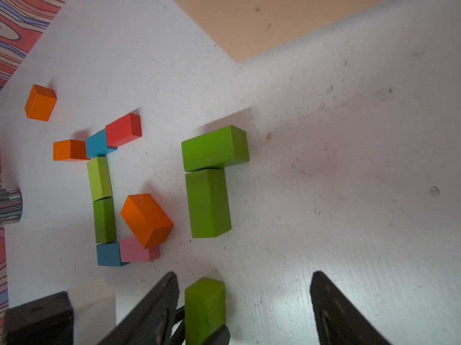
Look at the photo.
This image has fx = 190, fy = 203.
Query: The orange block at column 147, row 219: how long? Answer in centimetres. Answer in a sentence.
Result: The estimate for the length of the orange block at column 147, row 219 is 6.8 cm.
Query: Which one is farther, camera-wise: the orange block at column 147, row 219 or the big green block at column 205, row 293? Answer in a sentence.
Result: Of the orange block at column 147, row 219 and the big green block at column 205, row 293, the one with the larger depth is the orange block.
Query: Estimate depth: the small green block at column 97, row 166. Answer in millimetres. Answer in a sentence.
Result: From the viewpoint of this photo, the small green block at column 97, row 166 is 299 mm away.
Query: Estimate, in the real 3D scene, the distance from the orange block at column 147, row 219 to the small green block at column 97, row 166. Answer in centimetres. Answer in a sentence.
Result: Between the orange block at column 147, row 219 and the small green block at column 97, row 166, the distance is 14.9 cm.
